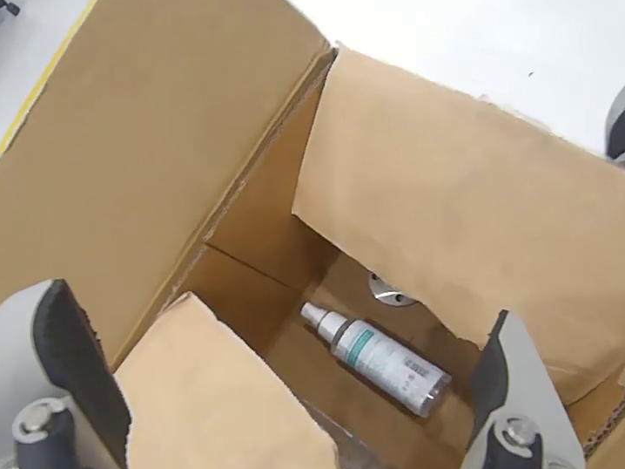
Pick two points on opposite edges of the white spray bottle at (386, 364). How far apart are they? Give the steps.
Actual size ≈ 14.0 cm
Opposite edges: (302, 308), (439, 399)
Size in pixels = sqrt((439 - 302)^2 + (399 - 308)^2) = 164 px
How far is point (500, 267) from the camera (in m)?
0.224
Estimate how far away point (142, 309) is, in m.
0.291
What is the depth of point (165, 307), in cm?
29.6
